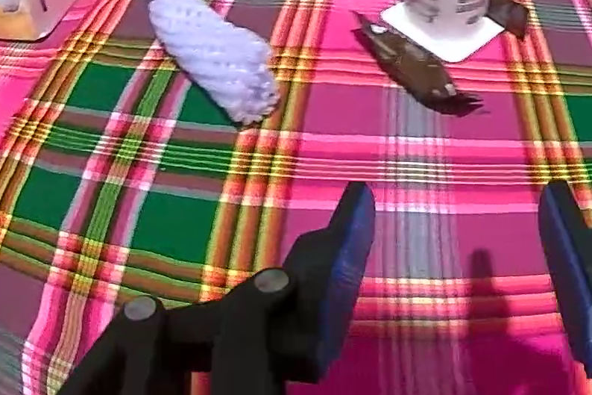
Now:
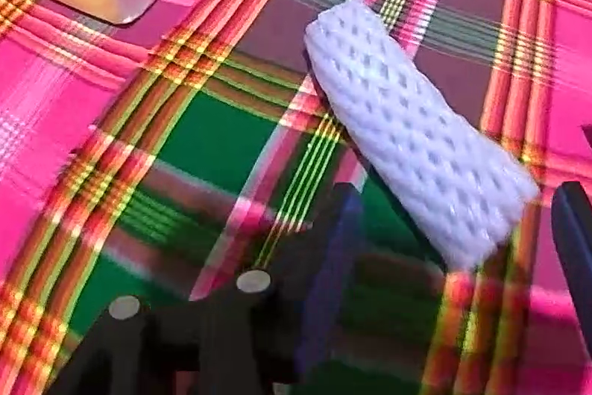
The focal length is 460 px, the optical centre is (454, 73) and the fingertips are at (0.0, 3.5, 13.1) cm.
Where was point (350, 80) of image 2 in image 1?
[170, 25]
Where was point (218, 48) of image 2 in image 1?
[100, 36]
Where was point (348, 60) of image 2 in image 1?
[168, 13]
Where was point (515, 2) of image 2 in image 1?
out of view
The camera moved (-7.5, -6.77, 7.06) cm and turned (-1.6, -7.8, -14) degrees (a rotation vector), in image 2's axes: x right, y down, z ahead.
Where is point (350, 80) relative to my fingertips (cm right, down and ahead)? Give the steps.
Same point in image 1: (170, 25)
Lens distortion: too large to triangulate
Depth by eye ≈ 16.0 cm
Right of the camera = (x − centre x) × depth ÷ focal length = (350 − 454) × 16.0 ÷ 460 = -3.6 cm
Down from the camera = (y − centre y) × depth ÷ focal length = (80 − 73) × 16.0 ÷ 460 = 0.2 cm
Offset = (right, down, depth) − fingertips = (-3.6, 0.2, 16.0) − (0.0, 3.5, 13.1) = (-3.6, -3.3, 2.9) cm
Between the fingers? no
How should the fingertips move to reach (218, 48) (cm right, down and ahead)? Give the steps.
Same point in image 1: (100, 36)
Lens distortion: too large to triangulate
Depth by eye ≈ 18.0 cm
Right of the camera ≈ -10.2 cm
Down from the camera ≈ -1.1 cm
Offset = (right, down, depth) − fingertips = (-10.2, -1.1, 18.0) − (0.0, 3.5, 13.1) = (-10.2, -4.6, 4.9) cm
Between the fingers? no
